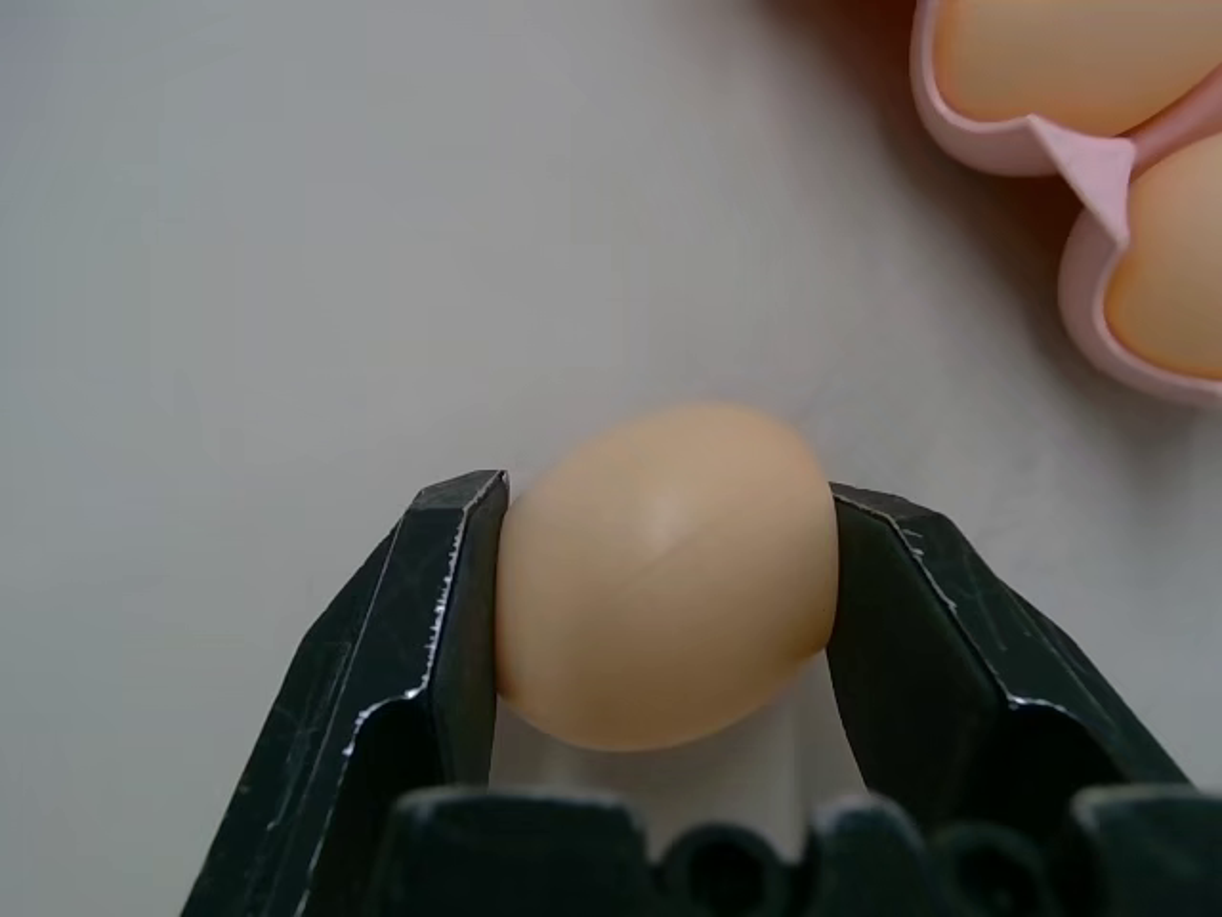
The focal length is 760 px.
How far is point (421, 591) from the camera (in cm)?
6.9
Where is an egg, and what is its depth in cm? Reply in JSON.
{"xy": [663, 572], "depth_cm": 7.6}
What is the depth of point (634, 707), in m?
0.077
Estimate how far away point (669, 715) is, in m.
0.078
